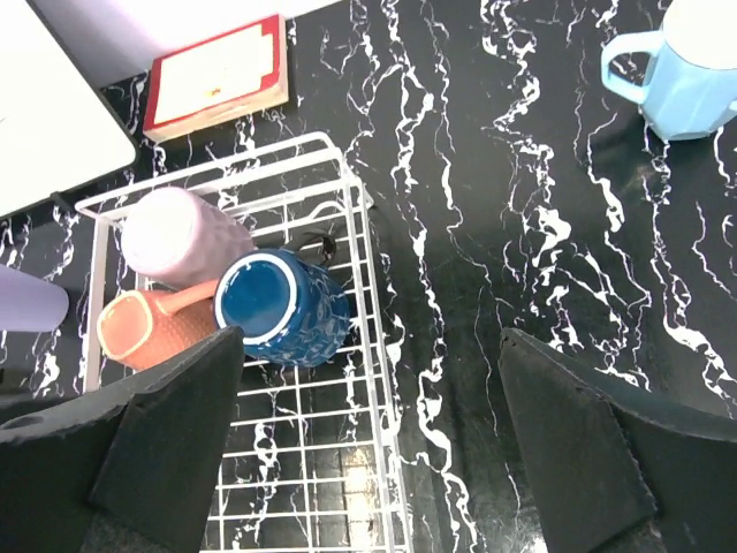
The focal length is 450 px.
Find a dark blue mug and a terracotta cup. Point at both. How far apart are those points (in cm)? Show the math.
Dark blue mug: at (290, 310), depth ~ 32.7 cm
Terracotta cup: at (146, 325), depth ~ 34.2 cm
Gap across the image ~ 11.3 cm
Depth gap = 34.2 - 32.7 = 1.5 cm
Total distance = sqrt(gap across the image**2 + depth gap**2) = sqrt(11.3**2 + 1.5**2) = 11.4 cm
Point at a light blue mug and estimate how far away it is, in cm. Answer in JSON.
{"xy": [686, 95], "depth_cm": 33.5}
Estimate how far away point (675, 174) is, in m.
0.40
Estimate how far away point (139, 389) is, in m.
0.09
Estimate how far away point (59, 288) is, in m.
0.57
